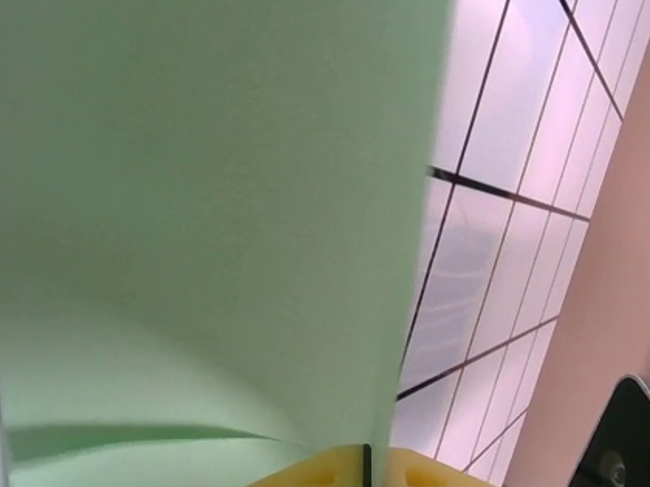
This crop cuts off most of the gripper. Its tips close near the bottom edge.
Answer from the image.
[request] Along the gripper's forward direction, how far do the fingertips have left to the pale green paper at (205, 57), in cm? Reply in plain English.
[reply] In the gripper's forward direction, the gap from the tips to the pale green paper at (205, 57) measures 6.0 centimetres.
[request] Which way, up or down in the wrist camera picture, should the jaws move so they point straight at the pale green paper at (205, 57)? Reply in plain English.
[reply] In the wrist camera frame, the gripper points at the pale green paper at (205, 57) by going up.
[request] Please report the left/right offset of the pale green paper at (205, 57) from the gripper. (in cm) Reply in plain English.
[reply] Measured left/right from the fingertips, the pale green paper at (205, 57) sits 3.4 centimetres left.
